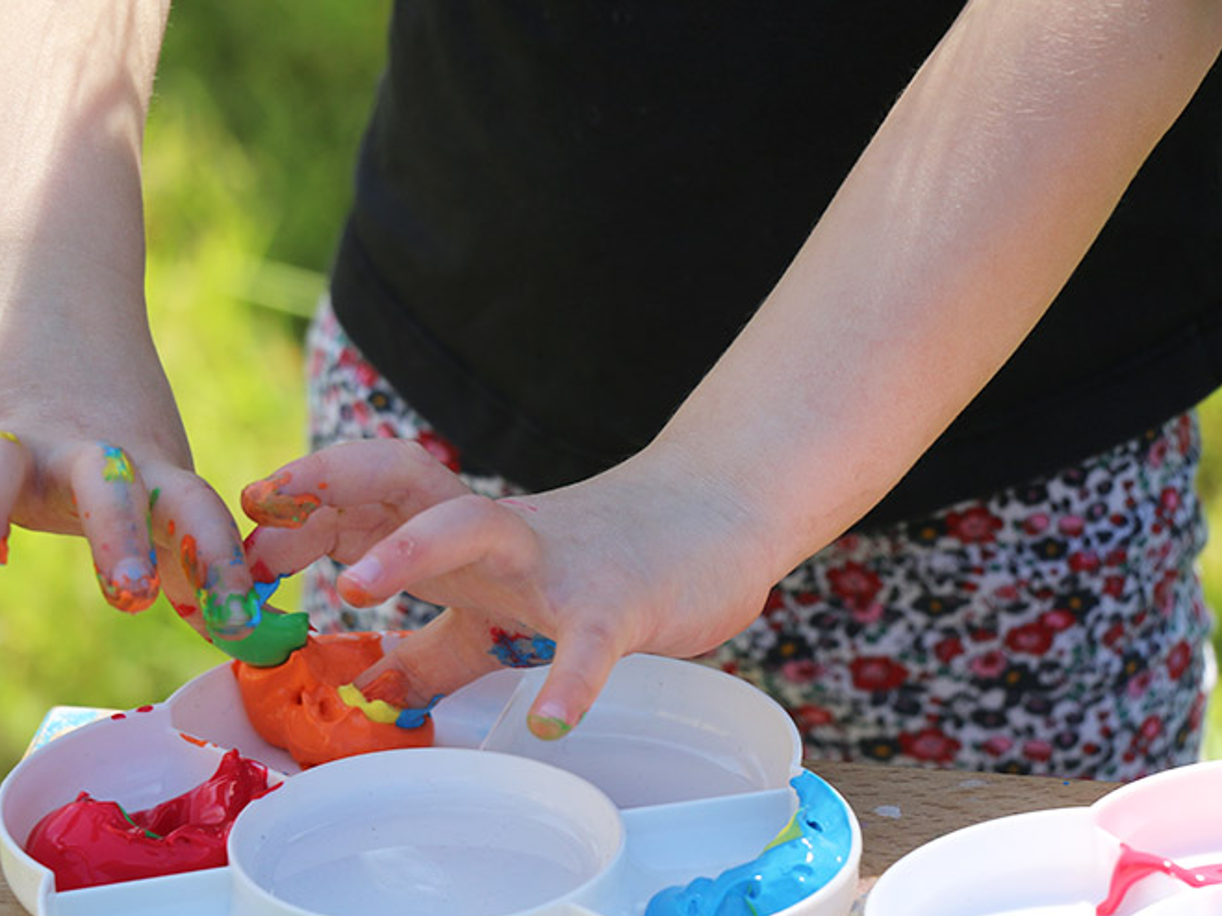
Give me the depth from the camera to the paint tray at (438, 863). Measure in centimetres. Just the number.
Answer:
49.1
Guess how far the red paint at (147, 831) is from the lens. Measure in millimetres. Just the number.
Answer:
496
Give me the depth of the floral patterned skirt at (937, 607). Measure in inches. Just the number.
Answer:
24.8
